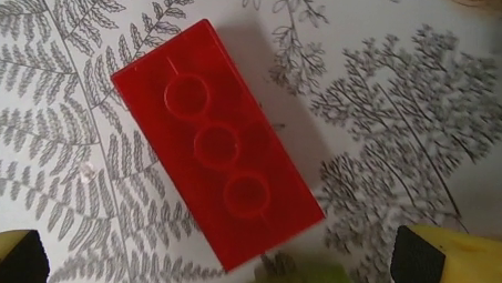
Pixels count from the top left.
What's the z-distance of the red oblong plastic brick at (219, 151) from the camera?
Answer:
The depth is 11.9 cm.
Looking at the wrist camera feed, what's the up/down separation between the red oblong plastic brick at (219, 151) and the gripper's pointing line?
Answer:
A correction of 0.5 cm up.
